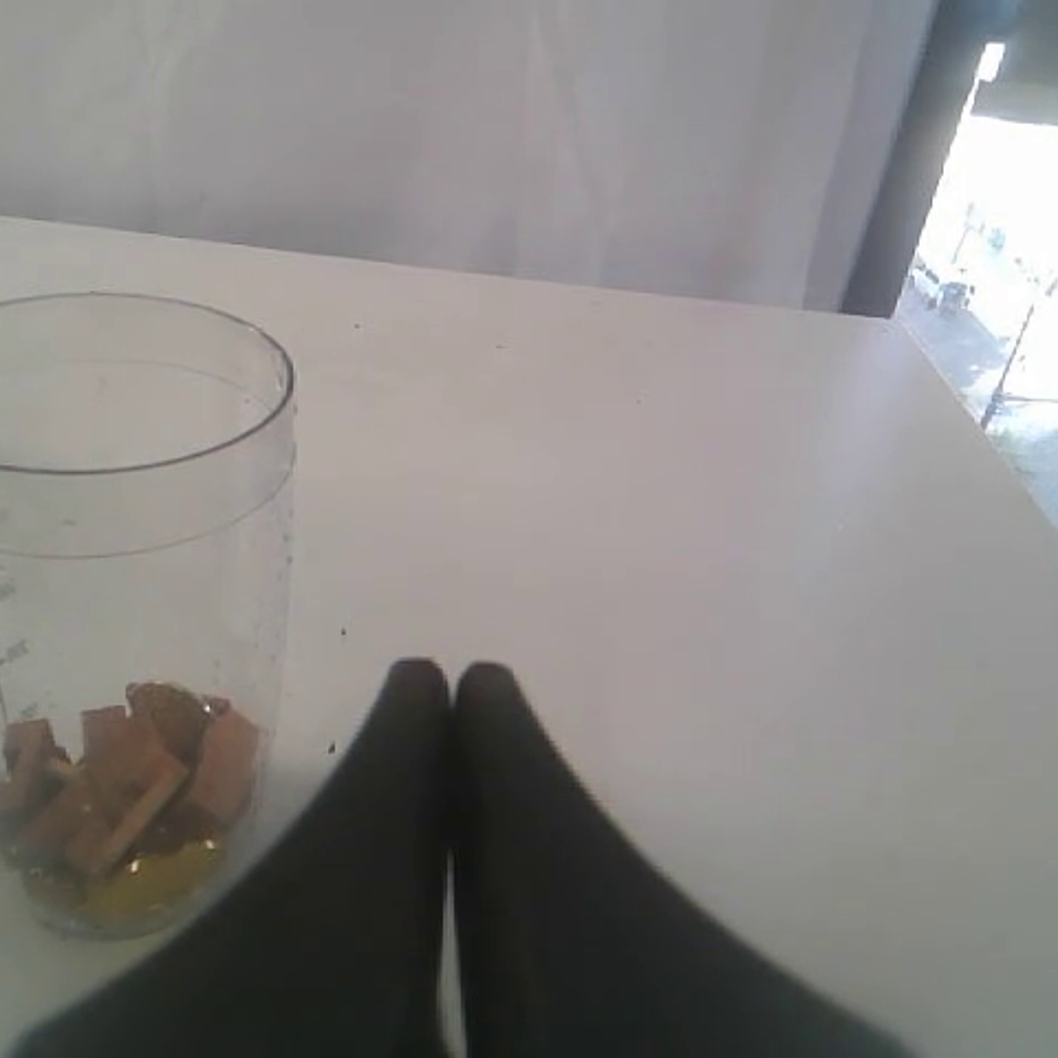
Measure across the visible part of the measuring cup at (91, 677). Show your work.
Real size ≈ 15.6 cm
Opposite edges: (81, 296), (99, 935)
Apparent size = √((99 − 81)² + (935 − 296)²) = 639 px
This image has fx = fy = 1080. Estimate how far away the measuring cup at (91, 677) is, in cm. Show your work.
Depth = focal length × real size / apparent size = 1080 × 15.6 / 639 = 26.4 cm
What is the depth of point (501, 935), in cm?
7.0
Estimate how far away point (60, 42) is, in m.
0.727
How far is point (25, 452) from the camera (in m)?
0.252
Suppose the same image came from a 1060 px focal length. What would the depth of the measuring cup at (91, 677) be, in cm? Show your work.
Depth = focal length × real size / apparent size = 1060 × 15.6 / 639 = 25.9 cm
